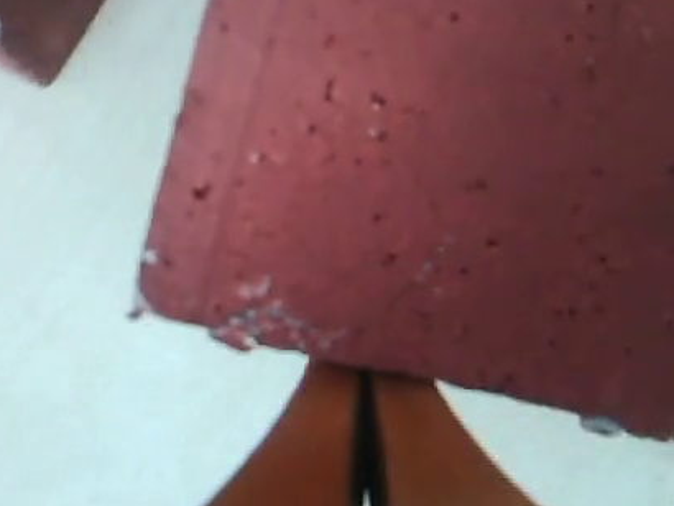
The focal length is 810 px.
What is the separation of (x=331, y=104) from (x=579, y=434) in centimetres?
14.9

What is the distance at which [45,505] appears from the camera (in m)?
0.21

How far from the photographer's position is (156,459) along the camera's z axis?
0.21 metres

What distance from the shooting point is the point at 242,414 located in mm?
213

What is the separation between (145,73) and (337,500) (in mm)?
167

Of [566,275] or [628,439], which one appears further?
[628,439]

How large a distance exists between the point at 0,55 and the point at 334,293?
13.0 centimetres

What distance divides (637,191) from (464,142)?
0.02 m

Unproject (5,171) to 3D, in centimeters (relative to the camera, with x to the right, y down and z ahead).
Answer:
(-8.7, -2.2, 21.6)

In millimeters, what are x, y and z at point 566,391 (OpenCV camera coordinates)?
(27, 16, 98)

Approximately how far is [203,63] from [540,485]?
15.8 cm

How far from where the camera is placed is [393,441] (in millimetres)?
88

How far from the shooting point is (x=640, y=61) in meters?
0.10

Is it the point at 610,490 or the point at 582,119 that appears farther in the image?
the point at 610,490

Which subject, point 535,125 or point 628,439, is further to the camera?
point 628,439

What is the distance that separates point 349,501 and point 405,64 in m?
0.05

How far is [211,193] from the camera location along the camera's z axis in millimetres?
98

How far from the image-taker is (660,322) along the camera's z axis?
9.8 cm

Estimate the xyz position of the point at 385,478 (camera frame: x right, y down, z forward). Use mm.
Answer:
(5, 22, 83)

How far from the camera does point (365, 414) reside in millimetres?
96

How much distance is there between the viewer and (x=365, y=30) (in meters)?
0.10
